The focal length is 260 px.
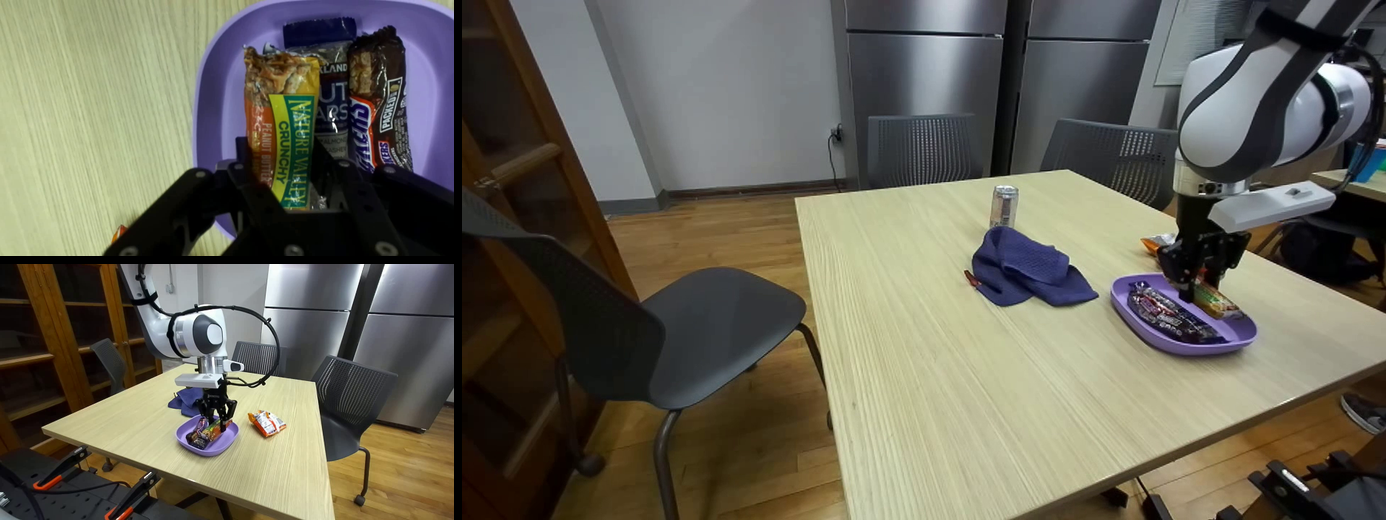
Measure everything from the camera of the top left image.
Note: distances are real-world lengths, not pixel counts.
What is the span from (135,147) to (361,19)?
205mm

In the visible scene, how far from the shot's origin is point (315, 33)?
17.2cm

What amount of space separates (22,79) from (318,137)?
26.8 cm

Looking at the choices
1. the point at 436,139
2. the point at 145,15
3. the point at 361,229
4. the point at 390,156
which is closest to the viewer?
the point at 361,229

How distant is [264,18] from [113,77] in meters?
0.137

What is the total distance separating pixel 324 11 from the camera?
17.3cm

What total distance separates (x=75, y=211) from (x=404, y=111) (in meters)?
0.299

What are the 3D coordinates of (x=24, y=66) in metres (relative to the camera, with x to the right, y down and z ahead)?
(-0.190, -0.057, 0.241)

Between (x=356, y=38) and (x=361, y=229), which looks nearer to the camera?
(x=361, y=229)

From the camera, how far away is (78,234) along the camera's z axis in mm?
268

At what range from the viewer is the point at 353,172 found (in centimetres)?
12.0

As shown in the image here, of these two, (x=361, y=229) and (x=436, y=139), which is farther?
(x=436, y=139)

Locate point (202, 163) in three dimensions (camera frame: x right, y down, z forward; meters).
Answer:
(-0.021, 0.028, 0.209)

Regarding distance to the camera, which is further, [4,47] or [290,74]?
[4,47]

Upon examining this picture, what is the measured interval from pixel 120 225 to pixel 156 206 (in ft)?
0.592

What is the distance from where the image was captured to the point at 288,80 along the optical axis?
0.457 ft

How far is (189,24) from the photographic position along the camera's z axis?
206 millimetres

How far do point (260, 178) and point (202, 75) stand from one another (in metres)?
0.085

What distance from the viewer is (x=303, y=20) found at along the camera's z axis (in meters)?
0.180

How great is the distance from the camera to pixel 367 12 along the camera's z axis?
170 mm

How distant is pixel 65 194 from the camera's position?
0.859ft

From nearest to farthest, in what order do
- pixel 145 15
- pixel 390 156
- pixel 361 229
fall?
pixel 361 229
pixel 390 156
pixel 145 15

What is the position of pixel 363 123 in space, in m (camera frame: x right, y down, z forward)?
(0.086, -0.003, 0.166)
